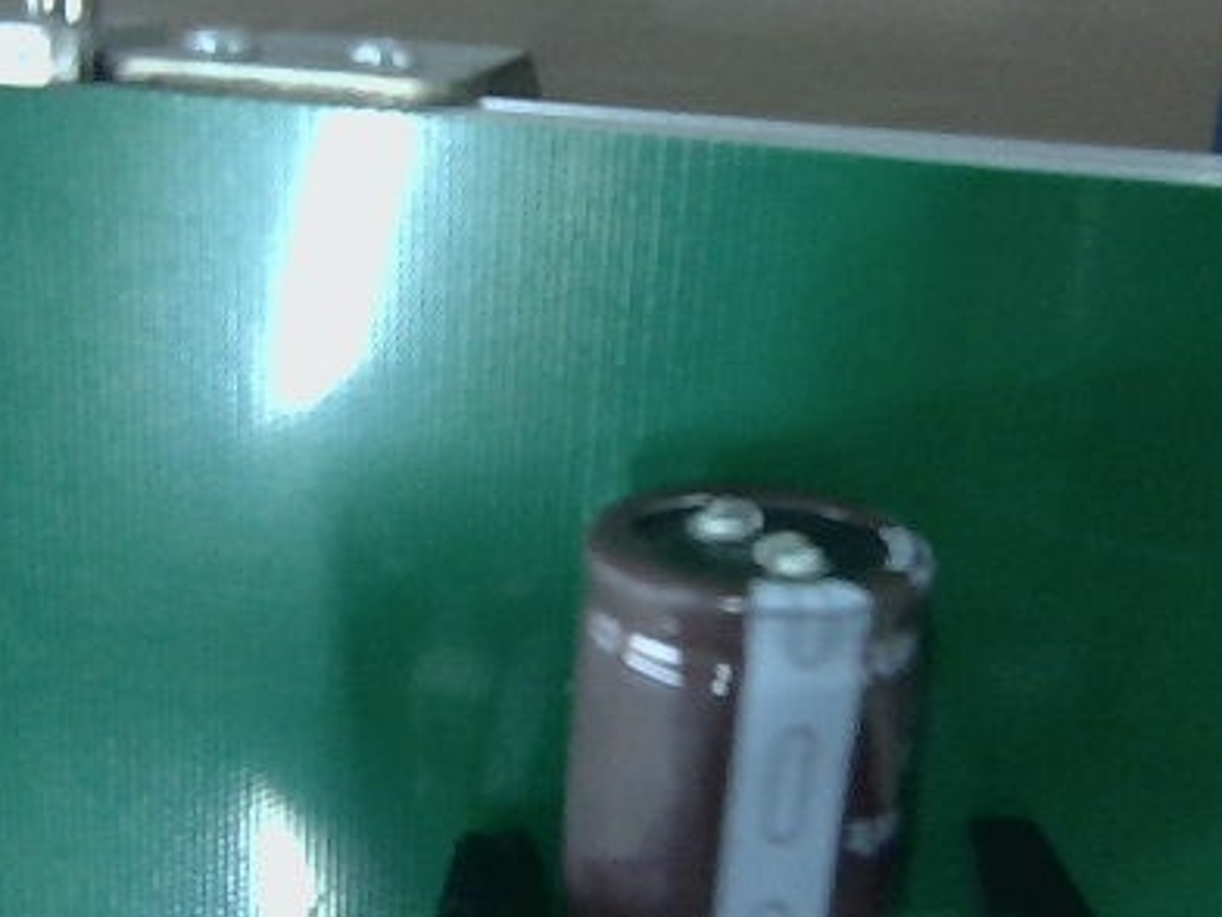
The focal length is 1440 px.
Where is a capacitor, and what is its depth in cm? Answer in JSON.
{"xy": [752, 622], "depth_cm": 11.6}
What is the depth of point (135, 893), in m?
0.156
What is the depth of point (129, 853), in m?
0.155
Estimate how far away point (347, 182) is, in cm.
13.6
